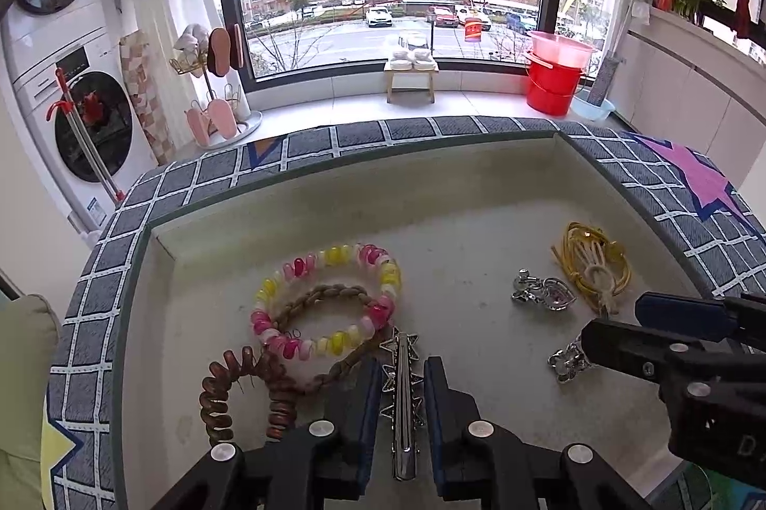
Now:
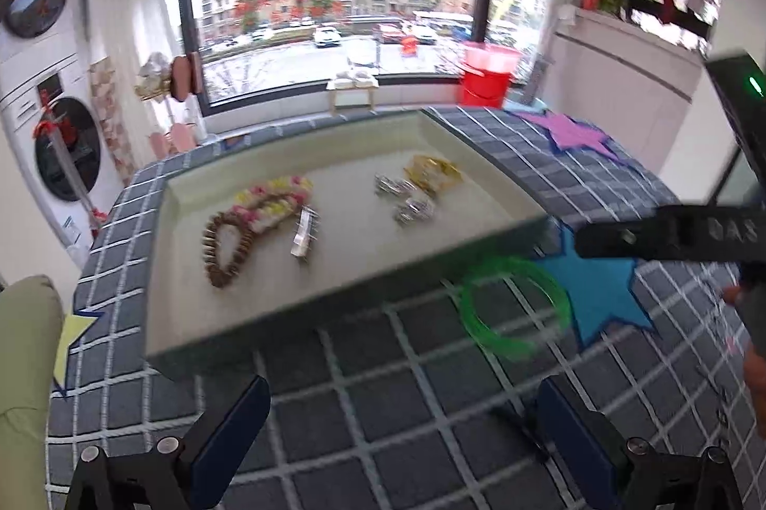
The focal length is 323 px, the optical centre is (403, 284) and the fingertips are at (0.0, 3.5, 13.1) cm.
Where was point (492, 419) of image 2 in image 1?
out of view
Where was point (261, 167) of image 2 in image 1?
[307, 209]
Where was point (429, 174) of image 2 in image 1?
[589, 262]
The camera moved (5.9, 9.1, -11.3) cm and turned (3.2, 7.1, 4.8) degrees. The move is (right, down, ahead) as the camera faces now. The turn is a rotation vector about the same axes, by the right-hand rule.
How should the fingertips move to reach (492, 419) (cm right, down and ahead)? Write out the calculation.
Same point in image 1: out of view, so can't triangulate
Estimated depth ≈ 16.0 cm
Right of the camera ≈ 4.8 cm
Down from the camera ≈ 7.3 cm
From the fingertips = (right, down, depth) − fingertips = (4.8, 7.3, 16.0) − (0.0, 3.5, 13.1) = (4.8, 3.8, 2.9) cm
Would closing now pinch that exact spot? no
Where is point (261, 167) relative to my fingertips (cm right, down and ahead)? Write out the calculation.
Same point in image 1: (307, 209)
Lens distortion: too large to triangulate
Estimated depth ≈ 28.6 cm
Right of the camera ≈ -14.1 cm
Down from the camera ≈ -11.7 cm
From the fingertips = (right, down, depth) − fingertips = (-14.1, -11.7, 28.6) − (0.0, 3.5, 13.1) = (-14.1, -15.2, 15.5) cm
Would closing now pinch that exact spot? no
